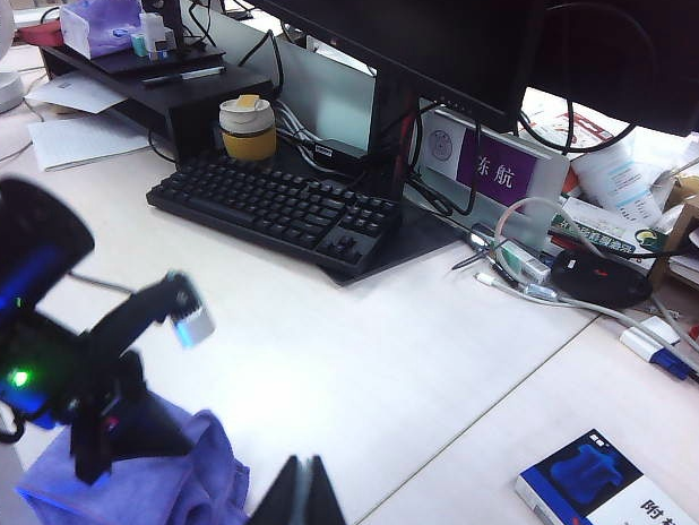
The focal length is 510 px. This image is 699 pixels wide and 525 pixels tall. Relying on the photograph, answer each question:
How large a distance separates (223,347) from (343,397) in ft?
0.485

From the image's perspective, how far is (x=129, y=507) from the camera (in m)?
0.350

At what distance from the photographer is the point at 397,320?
2.013 feet

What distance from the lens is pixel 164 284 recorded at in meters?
0.341

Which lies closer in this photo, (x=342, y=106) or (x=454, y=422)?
(x=454, y=422)

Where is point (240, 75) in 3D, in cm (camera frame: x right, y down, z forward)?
(-19.3, -33.2, 91.6)

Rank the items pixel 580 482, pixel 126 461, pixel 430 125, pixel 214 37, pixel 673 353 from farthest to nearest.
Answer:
pixel 214 37 > pixel 430 125 > pixel 673 353 > pixel 580 482 > pixel 126 461

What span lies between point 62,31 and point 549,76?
86.3 centimetres

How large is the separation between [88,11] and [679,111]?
0.944 m

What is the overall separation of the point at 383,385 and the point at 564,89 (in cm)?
45.0

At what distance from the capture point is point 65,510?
363 millimetres

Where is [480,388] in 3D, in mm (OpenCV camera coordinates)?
(136, 132, 537)

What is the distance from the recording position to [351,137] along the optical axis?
90.1 centimetres

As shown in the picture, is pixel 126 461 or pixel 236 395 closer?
pixel 126 461

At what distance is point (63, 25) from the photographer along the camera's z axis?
0.941 m

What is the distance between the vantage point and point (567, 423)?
0.508 meters

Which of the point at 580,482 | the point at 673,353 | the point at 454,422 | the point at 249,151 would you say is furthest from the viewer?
the point at 249,151

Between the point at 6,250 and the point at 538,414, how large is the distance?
1.537ft

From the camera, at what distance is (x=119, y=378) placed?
1.106 feet

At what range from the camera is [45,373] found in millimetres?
306

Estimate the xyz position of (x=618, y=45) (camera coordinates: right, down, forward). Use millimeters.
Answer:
(312, -252, 599)

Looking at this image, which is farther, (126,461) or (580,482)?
(580,482)

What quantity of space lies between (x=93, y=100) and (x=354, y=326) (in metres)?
0.689
